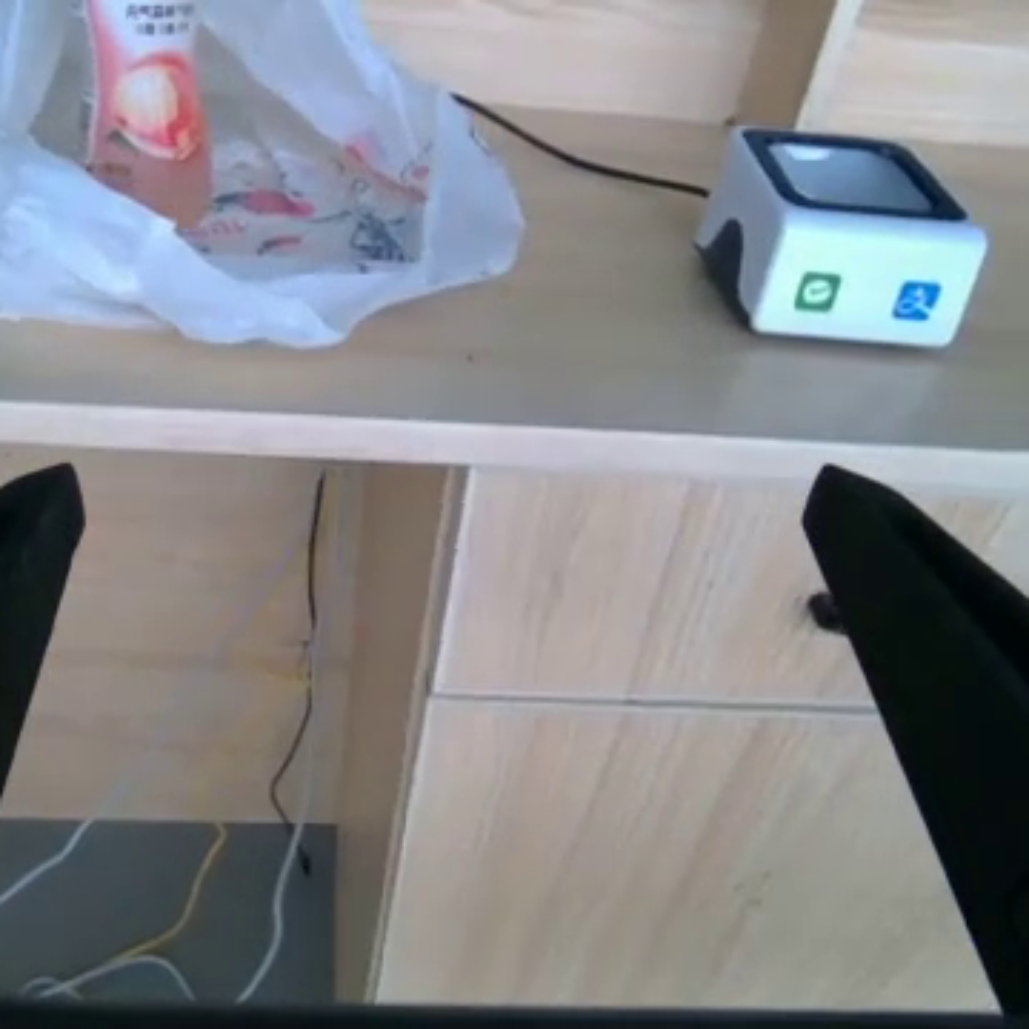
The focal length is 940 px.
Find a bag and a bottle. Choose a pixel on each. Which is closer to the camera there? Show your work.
Bag: at (367, 215), depth ≈ 49.9 cm
Bottle: at (150, 127), depth ≈ 44.3 cm
Compare the depths: 44.3 < 49.9
Answer: bottle
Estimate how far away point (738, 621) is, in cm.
40.5
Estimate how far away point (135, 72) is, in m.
0.429
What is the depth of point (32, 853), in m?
1.184
